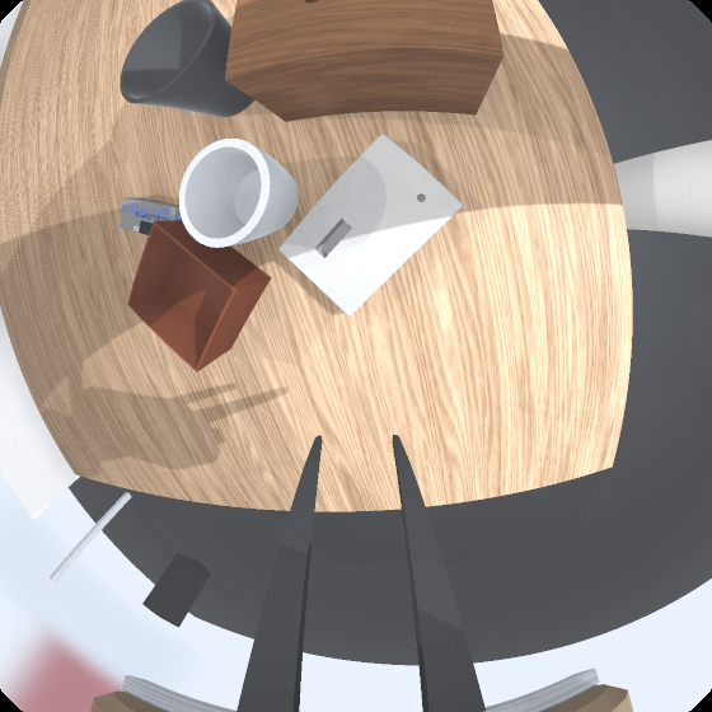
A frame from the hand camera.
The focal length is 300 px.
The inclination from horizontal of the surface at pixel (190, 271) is 0°.
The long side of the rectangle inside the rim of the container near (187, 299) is 7.3 centimetres.
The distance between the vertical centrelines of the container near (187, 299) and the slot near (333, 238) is 10.1 centimetres.
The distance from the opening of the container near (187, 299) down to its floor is 4.1 centimetres.
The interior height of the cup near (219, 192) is 4.3 centimetres.
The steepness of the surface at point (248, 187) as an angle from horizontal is 0°.
